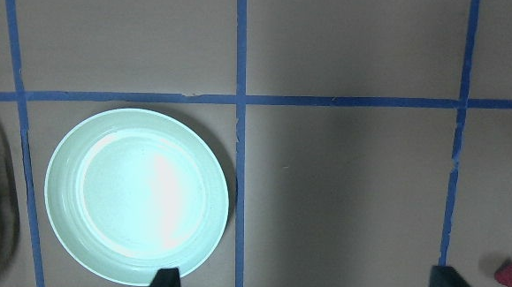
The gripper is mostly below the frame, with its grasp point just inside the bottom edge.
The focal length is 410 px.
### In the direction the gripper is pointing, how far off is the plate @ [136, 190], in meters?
approx. 0.299 m

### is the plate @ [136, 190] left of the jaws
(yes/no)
yes

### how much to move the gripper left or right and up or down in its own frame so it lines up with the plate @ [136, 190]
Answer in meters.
left 0.173 m, down 0.036 m

